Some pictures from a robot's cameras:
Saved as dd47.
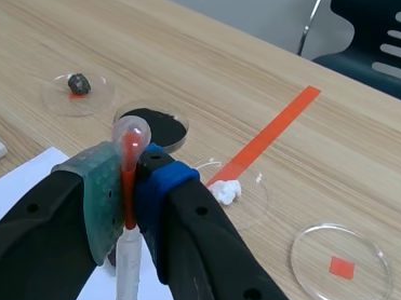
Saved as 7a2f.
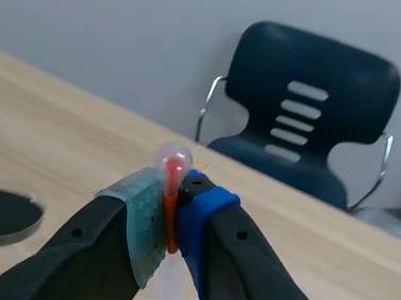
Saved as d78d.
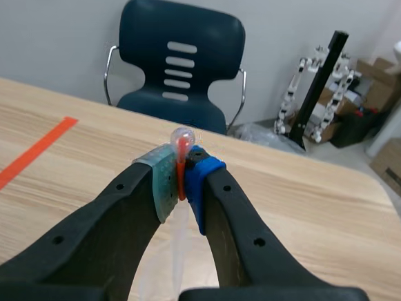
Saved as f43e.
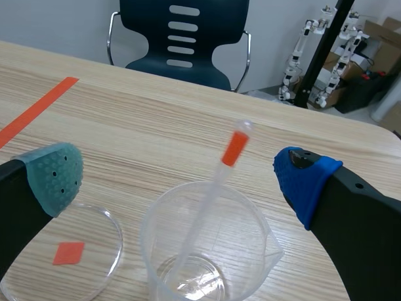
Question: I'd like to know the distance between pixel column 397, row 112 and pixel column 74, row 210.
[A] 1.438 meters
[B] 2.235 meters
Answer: B

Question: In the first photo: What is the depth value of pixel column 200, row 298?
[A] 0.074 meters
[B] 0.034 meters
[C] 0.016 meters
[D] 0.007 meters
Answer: A

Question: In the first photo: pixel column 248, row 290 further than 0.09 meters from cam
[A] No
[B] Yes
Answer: A

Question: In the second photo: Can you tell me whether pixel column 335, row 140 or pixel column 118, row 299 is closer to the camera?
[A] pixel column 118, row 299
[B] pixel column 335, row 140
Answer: A

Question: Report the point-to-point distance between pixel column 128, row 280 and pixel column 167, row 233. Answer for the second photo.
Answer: 0.022 meters

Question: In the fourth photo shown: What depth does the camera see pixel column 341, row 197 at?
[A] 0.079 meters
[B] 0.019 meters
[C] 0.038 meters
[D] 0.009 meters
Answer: A

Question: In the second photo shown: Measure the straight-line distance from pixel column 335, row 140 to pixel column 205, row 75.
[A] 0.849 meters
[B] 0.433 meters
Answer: B

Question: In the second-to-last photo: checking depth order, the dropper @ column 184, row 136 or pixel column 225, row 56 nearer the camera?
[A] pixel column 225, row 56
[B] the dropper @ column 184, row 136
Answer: B

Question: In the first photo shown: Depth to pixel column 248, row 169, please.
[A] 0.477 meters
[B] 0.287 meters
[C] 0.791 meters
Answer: A

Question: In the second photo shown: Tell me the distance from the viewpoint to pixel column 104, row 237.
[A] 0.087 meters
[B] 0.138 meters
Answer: A

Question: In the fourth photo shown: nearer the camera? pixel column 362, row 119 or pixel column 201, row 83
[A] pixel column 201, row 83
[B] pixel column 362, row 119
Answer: A

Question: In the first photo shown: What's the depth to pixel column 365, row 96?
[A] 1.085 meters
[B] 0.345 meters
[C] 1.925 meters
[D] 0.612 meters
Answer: D

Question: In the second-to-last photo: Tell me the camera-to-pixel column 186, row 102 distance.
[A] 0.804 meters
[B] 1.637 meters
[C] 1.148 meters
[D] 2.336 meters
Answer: C

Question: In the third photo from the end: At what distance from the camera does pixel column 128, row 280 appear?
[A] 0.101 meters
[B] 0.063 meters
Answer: A

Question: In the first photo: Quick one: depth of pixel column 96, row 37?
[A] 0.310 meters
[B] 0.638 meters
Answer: B

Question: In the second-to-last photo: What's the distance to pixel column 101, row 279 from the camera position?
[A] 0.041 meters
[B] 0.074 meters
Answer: B

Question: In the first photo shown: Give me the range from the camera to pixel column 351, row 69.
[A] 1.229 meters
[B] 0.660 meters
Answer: A

